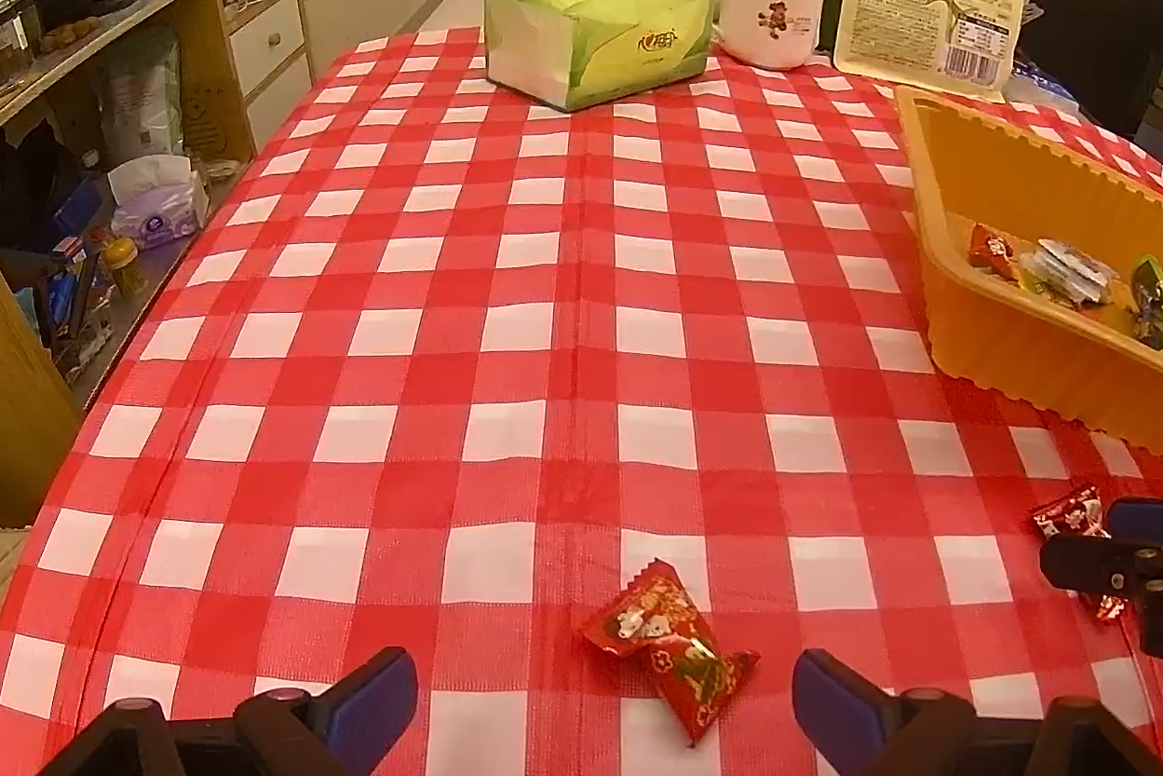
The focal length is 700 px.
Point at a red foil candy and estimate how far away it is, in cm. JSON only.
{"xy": [652, 620], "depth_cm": 19.0}
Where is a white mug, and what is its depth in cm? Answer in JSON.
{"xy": [771, 6], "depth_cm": 43.2}
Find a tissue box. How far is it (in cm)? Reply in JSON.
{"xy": [605, 27], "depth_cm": 36.5}
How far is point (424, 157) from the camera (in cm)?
36.7
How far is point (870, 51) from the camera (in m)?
0.493
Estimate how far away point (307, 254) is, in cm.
30.8
